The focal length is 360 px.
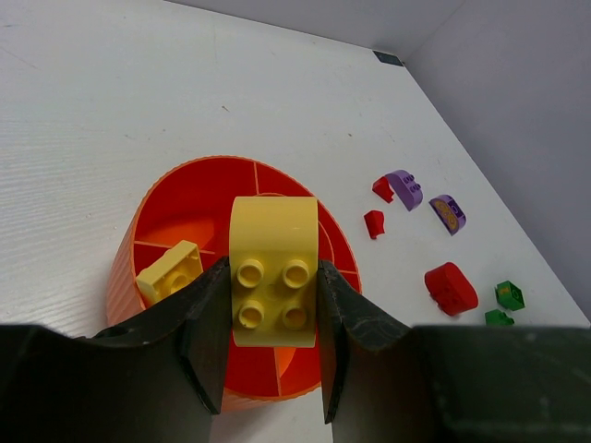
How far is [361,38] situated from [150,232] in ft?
2.124

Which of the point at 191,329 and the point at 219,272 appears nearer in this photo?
the point at 191,329

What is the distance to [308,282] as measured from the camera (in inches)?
5.37

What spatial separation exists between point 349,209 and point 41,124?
319mm

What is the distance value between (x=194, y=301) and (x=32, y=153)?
243 mm

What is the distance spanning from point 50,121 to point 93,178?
0.058 metres

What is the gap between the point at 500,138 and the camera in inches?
31.08

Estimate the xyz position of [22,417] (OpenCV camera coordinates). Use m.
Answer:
(-0.027, 0.020, 0.037)

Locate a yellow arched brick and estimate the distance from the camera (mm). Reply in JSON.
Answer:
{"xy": [274, 232], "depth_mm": 134}

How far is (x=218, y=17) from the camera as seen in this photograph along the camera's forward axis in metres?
0.490

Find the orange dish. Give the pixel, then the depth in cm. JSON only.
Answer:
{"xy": [123, 281], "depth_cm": 17.7}

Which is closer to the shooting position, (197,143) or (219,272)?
(219,272)

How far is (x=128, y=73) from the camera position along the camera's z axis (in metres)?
0.352

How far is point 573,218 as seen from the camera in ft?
2.396

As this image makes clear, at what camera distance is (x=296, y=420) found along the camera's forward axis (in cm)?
27.5

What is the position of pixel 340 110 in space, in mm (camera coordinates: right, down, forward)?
(79, -176, 554)

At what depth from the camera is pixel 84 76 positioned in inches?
12.62

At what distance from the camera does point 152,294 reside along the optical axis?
16.0 cm
